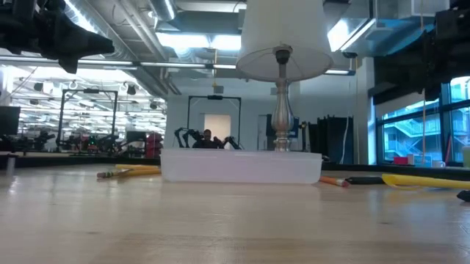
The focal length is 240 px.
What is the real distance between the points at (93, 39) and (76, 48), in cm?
3.0
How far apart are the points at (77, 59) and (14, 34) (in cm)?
8.2
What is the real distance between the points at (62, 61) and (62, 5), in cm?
9.6
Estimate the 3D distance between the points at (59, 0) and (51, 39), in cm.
8.2
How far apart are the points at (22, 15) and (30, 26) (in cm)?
1.3
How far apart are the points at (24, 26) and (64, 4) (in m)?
0.145
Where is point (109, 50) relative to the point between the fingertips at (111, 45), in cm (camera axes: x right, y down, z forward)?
-0.7, 0.6, 0.5
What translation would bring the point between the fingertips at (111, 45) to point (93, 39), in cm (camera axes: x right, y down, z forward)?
-1.7, -0.1, -2.6
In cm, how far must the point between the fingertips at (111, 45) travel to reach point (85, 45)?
4.3
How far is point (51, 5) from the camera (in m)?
0.389
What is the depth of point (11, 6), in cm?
35.3
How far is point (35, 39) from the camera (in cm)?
35.7
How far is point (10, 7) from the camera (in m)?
0.354
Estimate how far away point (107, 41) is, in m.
0.400
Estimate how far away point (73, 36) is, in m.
0.377
